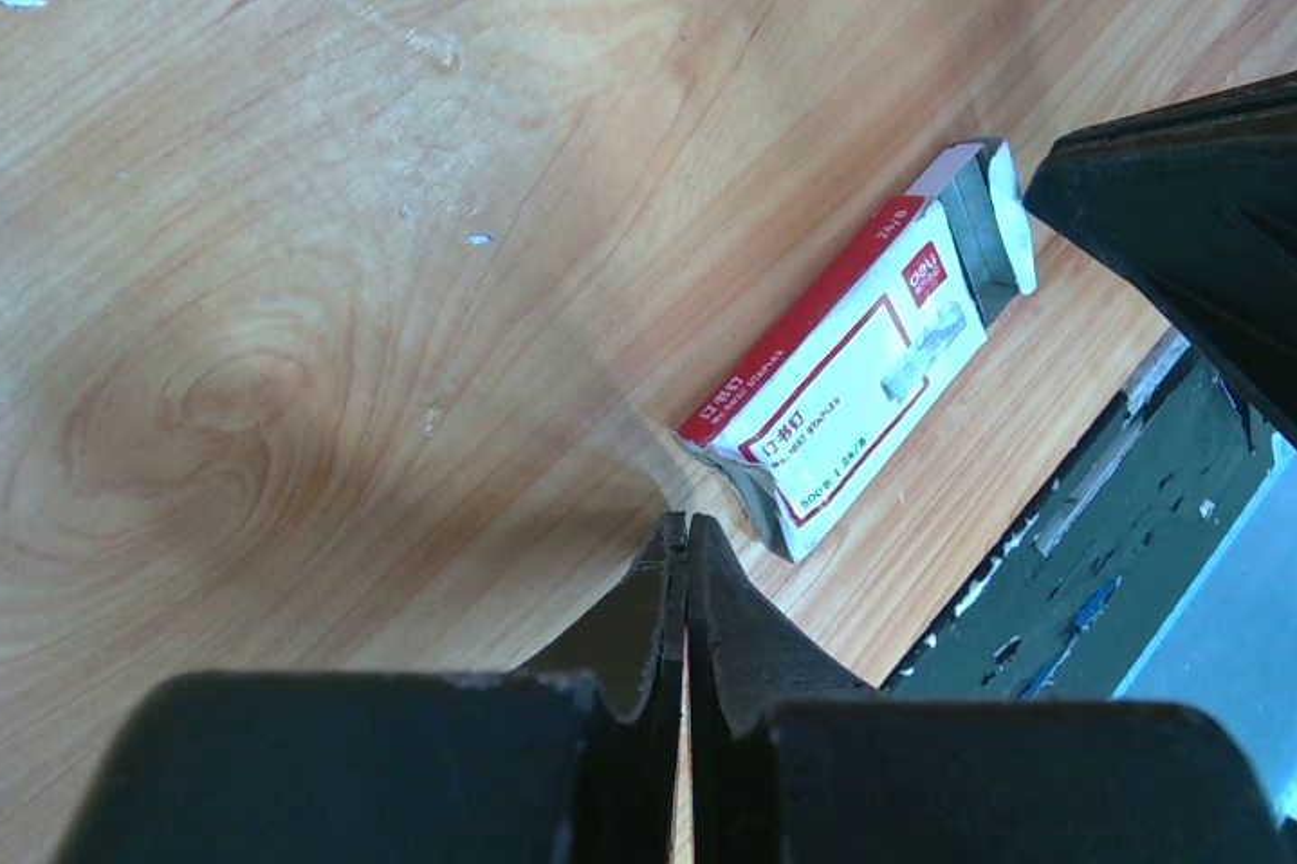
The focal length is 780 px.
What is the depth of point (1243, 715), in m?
0.412
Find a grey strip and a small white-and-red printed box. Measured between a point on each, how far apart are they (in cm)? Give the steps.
Grey strip: at (978, 224), depth: about 15.9 cm
Small white-and-red printed box: at (852, 367), depth: about 15.1 cm
Offset across the image: about 4.1 cm
Depth offset = 15.9 - 15.1 = 0.8 cm
Straight-line distance = sqrt(offset across the image^2 + depth offset^2) = sqrt(4.1^2 + 0.8^2) = 4.2 cm
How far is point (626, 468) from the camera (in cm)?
14.3
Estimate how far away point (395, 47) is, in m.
0.102
